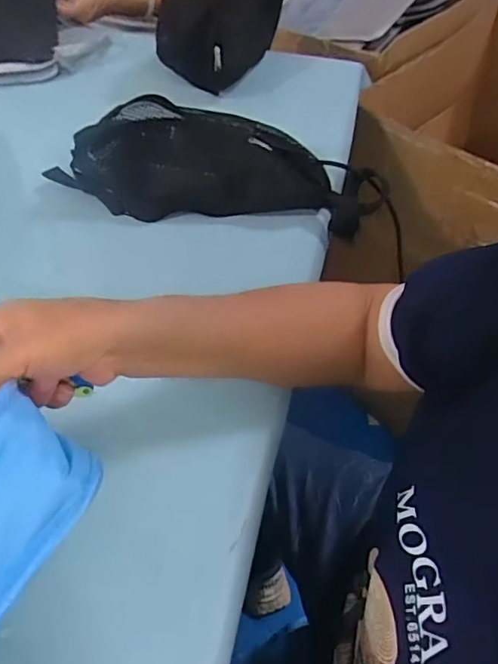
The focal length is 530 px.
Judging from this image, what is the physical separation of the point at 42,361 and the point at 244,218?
0.340m

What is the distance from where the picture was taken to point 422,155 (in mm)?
764

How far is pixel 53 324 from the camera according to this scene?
0.304m

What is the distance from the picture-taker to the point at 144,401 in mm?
425

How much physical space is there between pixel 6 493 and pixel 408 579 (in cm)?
21.6

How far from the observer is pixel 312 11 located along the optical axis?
3.920 feet

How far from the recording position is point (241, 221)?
1.919 ft

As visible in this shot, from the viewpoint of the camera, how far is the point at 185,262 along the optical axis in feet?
1.801

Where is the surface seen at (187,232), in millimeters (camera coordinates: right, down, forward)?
(-66, -107, 574)

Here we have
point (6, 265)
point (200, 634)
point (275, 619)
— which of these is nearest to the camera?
point (200, 634)

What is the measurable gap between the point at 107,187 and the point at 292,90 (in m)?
0.370

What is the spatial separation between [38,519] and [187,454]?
164 mm

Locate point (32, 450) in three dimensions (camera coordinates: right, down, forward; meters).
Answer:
(-0.107, 0.058, 0.263)

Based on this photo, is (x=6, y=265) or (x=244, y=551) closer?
(x=244, y=551)

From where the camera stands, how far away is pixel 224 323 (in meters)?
0.358

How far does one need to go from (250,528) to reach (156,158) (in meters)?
0.383

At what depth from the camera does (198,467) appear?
40.5 cm

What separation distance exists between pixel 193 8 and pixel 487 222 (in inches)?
19.79

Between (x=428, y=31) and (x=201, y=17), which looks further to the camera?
(x=428, y=31)

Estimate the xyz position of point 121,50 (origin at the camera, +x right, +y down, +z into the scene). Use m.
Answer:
(-0.197, -0.435, 0.835)

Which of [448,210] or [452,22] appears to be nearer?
[448,210]

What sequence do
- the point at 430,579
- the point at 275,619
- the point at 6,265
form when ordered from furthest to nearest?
the point at 275,619, the point at 6,265, the point at 430,579

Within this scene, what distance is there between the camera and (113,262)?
0.553m
